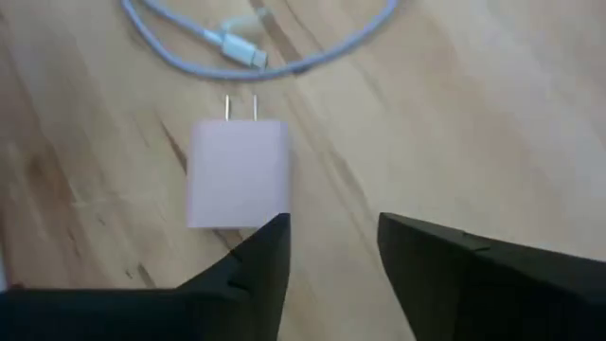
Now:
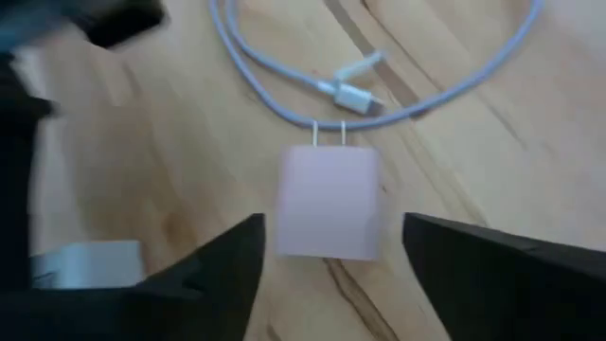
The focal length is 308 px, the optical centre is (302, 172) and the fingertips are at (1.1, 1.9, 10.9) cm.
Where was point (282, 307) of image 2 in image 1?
[159, 253]
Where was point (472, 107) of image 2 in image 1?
[347, 69]
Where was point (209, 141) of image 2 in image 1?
[88, 82]
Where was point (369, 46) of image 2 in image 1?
[259, 1]
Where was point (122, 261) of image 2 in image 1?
out of view
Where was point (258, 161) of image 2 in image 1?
[141, 105]
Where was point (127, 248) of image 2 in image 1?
out of view
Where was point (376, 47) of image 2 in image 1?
[264, 2]
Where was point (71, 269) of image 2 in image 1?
out of view
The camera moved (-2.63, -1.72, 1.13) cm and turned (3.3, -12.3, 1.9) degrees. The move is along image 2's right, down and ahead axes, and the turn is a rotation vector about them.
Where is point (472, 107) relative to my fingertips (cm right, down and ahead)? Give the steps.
In image 1: (347, 69)
Lens distortion: small
Corrected for the turn = (347, 69) rotated by (-3.3, 12.3, -1.9) degrees = (413, 81)
Parallax in x = 413 − 472 = -59 px
Pixels from centre = 413 − 302 = 111 px
Depth = (focal length × move right − pixels from centre × move ahead) / parallax = (308 × (-2.63) − 111 × 1.13) / (-59) = (-810.04 − 125.43) / (-59) = -935.47 / (-59) = 15.9 cm
Right of the camera = (x − centre x) × depth / focal length = (472 − 302) × 15.9 / 308 = 8.8 cm
Down from the camera = (y − centre y) × depth / focal length = (107 − 172) × 15.9 / 308 = -3.4 cm
Offset = (right, down, depth) − fingertips = (8.8, -3.4, 15.9) − (1.1, 1.9, 10.9) = (7.7, -5.3, 5.0) cm
Between the fingers? no
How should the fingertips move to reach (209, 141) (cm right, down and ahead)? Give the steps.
In image 1: (88, 82)
Lens distortion: small, but there's too little parallax to triangulate reliably
Estimated depth ≈ 17.5 cm
Right of the camera = (x − centre x) × depth / focal length = (209 − 302) × 17.5 / 308 = -5.3 cm
Down from the camera = (y − centre y) × depth / focal length = (141 − 172) × 17.5 / 308 = -1.8 cm
Offset = (right, down, depth) − fingertips = (-5.3, -1.8, 17.5) − (1.1, 1.9, 10.9) = (-6.4, -3.7, 6.6) cm
Between the fingers? no
